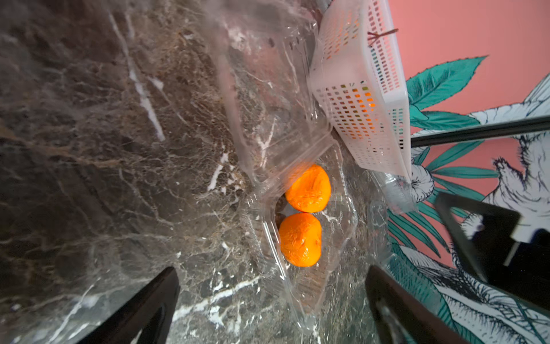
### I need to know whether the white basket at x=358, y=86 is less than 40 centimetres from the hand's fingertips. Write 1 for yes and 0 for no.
1

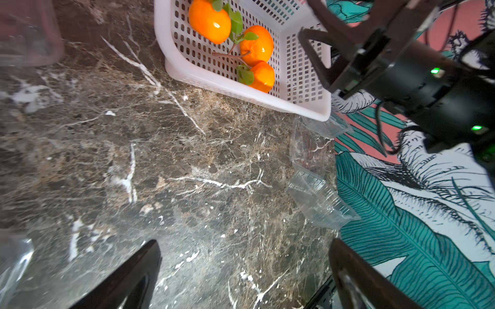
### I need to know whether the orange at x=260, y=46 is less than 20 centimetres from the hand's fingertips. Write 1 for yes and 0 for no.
0

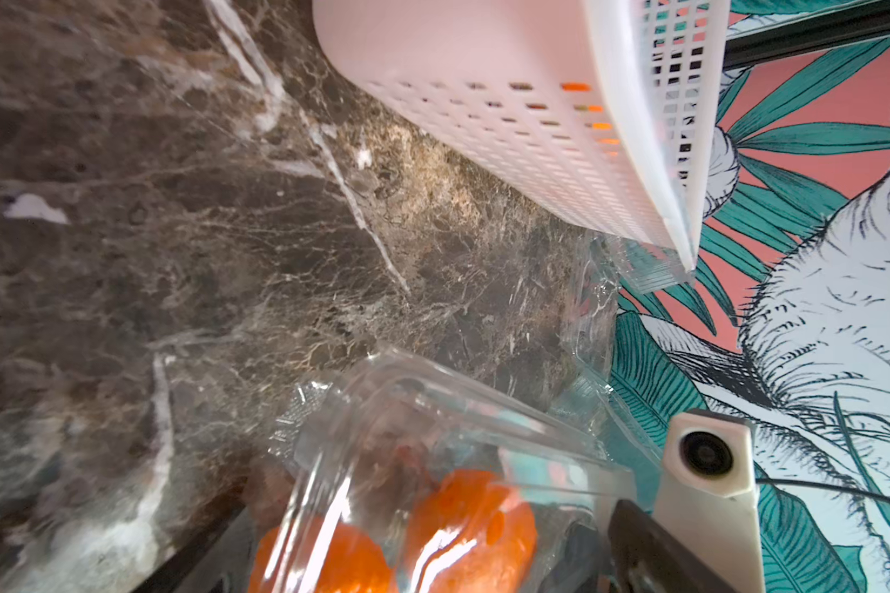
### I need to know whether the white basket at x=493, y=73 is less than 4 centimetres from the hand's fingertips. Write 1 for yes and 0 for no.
0

